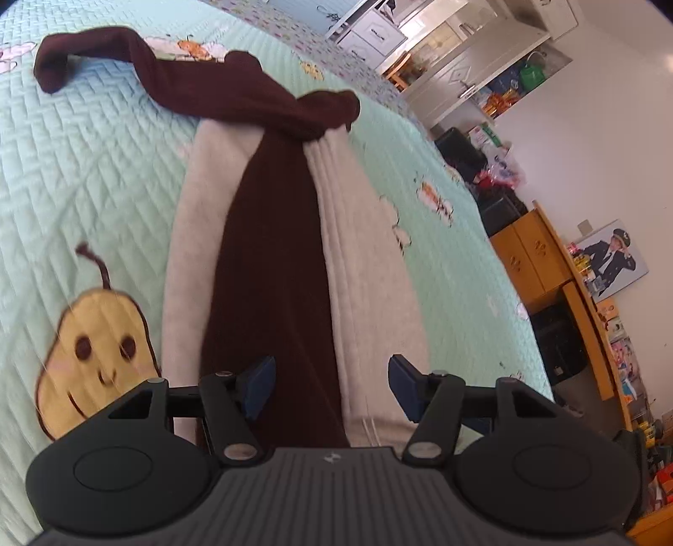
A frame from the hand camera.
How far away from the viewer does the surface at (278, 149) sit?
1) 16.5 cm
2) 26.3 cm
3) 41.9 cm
2
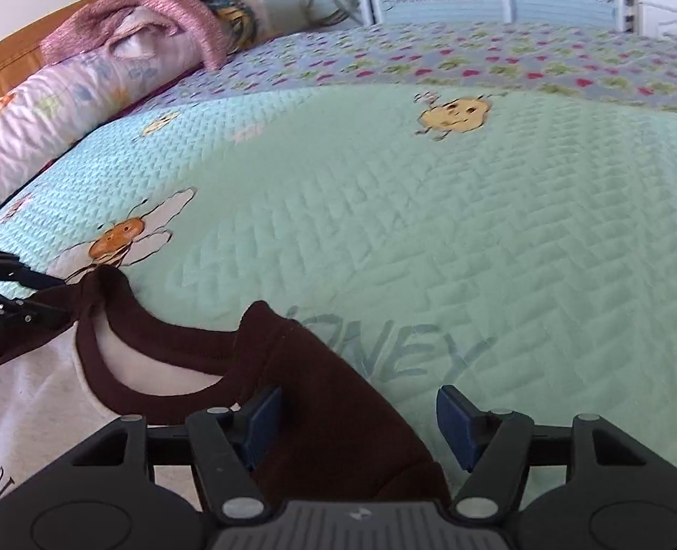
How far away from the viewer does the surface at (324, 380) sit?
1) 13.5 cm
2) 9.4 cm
1
